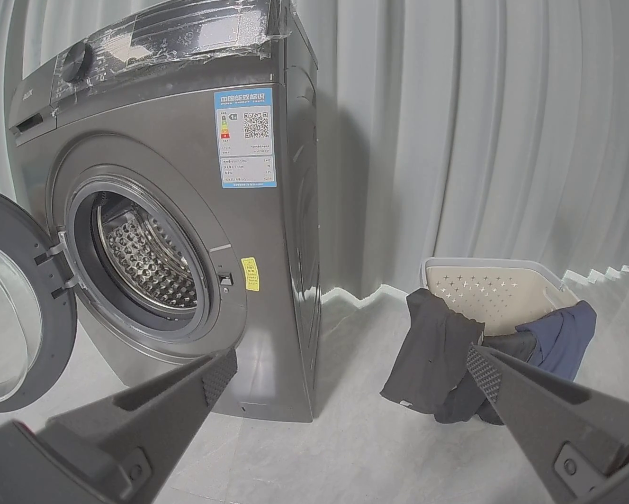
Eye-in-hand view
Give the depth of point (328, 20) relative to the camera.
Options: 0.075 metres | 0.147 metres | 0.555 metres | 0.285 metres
0.555 metres
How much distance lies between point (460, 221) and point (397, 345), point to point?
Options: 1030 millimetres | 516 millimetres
516 millimetres
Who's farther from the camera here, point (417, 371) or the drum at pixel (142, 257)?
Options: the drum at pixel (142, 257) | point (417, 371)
the drum at pixel (142, 257)
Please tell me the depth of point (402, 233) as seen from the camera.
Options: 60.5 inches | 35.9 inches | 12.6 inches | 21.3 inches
35.9 inches
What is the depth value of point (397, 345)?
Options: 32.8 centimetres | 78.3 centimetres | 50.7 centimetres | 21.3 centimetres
78.3 centimetres
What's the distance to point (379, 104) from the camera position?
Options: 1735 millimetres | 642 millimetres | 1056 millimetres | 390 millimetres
642 millimetres
